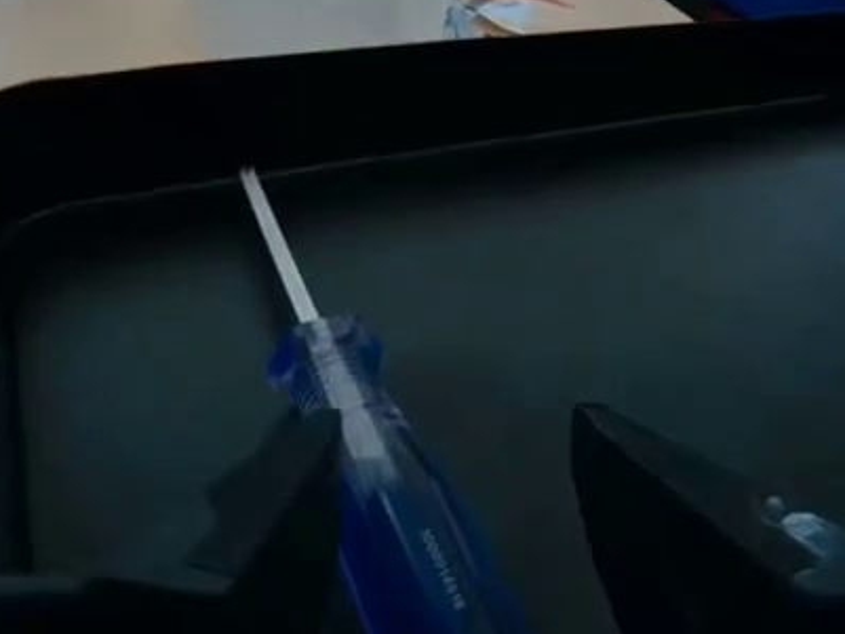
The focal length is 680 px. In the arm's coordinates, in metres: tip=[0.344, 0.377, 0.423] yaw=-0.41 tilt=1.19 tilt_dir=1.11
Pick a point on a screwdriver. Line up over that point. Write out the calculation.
Screwdriver: at (443, 624)
Going straight down, the gripper lands at: (427, 539)
Offset right in the image ≈ -0.001 m
Offset up in the image ≈ -0.025 m
Image right, in the arm's axes = (cos(yaw), sin(yaw)) = (cos(-0.41), sin(-0.41)) = (0.917, -0.399)
Image up, in the arm's axes = (-sin(yaw), cos(yaw)) = (0.399, 0.917)
Move = offset right × image right + offset up × image up = -0.001 × (0.917, -0.399) + (-0.025) × (0.399, 0.917) = (-0.011, -0.023) m
Goal = tip + move = (0.344, 0.377) + (-0.011, -0.023) = (0.333, 0.354) m
Distance to move = √((-0.011)² + (-0.023)²) = 0.025 m
Lined up already (within 0.02 m)? 0.025 ≥ 0.02, so no
